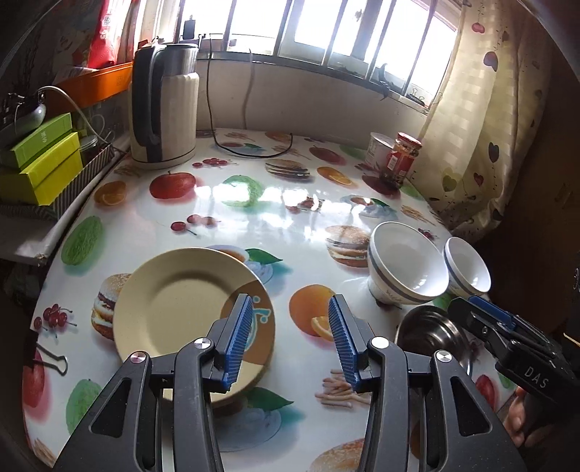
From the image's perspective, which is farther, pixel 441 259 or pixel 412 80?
pixel 412 80

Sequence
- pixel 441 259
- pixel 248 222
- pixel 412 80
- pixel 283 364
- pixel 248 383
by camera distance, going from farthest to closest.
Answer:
1. pixel 412 80
2. pixel 248 222
3. pixel 441 259
4. pixel 283 364
5. pixel 248 383

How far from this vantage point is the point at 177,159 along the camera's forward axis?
1.202 feet

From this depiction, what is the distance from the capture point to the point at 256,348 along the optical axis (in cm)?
16.8

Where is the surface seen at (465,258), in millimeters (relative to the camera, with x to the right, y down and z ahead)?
(310, 26, 300)

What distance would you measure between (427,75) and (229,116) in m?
0.670

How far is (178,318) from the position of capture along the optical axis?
17.5 centimetres

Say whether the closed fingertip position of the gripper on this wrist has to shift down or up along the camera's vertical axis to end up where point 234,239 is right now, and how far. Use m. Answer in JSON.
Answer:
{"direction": "up", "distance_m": 0.041}

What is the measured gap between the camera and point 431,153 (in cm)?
54.4

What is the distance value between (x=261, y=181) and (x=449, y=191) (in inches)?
22.14

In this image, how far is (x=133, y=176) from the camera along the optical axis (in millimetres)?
326

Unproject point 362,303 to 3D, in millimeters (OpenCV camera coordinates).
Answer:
(91, 73, 256)

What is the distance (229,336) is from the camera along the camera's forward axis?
7.9 cm

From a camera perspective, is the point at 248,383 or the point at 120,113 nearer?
the point at 248,383

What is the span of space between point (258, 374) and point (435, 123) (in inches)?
29.41

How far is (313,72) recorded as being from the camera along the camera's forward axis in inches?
18.83

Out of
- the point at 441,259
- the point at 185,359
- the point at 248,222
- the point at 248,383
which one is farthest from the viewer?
the point at 248,222

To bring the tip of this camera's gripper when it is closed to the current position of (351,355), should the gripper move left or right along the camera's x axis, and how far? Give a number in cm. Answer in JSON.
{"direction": "right", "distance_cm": 2.3}

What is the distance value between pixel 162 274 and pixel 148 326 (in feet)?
0.177

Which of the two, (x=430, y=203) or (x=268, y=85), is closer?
(x=268, y=85)

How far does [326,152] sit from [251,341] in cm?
52.0

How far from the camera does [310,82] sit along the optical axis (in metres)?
0.499

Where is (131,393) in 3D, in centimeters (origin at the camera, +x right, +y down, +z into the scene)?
(-4.9, 4.7, 4.4)

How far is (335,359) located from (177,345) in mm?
152

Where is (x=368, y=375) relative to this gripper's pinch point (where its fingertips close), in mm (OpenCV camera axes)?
(28, 10, -68)

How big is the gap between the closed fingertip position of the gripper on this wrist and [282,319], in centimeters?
10.2

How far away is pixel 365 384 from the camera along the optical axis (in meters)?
0.062
